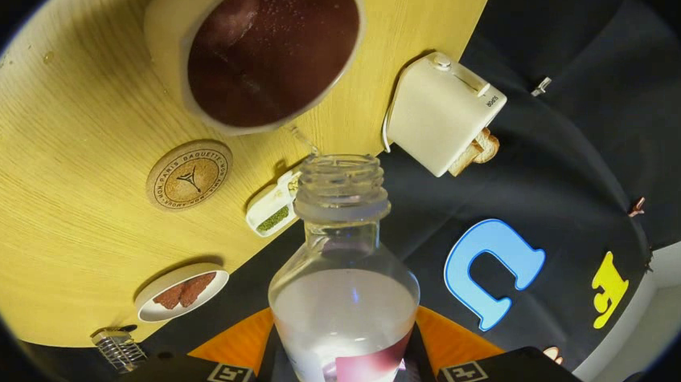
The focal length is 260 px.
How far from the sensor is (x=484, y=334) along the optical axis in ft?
1.842

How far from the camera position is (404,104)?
416mm

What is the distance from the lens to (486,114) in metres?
0.337

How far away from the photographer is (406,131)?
470 millimetres

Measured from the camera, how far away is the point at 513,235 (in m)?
0.649

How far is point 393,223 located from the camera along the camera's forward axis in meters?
0.670

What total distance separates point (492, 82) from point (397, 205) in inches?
28.37

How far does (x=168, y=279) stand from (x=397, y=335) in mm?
340

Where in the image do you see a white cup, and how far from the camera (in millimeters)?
[255,48], 123 millimeters

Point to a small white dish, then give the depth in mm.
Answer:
[182, 293], 366 mm

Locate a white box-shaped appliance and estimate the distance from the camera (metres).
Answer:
[444, 112], 0.363 metres

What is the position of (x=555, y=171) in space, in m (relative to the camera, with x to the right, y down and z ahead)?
(0.769, -0.086, 0.709)

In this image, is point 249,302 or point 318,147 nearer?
point 318,147

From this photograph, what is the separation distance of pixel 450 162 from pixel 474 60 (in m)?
0.802

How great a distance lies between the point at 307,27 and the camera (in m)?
0.102

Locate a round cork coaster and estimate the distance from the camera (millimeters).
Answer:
(189, 175), 217 millimeters

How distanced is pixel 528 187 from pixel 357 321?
33.97 inches

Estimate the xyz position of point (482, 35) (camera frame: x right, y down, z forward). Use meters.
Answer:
(0.589, -0.760, 0.800)

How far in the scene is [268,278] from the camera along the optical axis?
627mm

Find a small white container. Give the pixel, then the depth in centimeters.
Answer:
(272, 210), 40.1 centimeters

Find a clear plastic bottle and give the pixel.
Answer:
(343, 297)

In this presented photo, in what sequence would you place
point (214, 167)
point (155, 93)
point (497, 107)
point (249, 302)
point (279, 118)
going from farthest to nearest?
point (249, 302)
point (497, 107)
point (214, 167)
point (155, 93)
point (279, 118)

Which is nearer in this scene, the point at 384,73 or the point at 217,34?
the point at 217,34
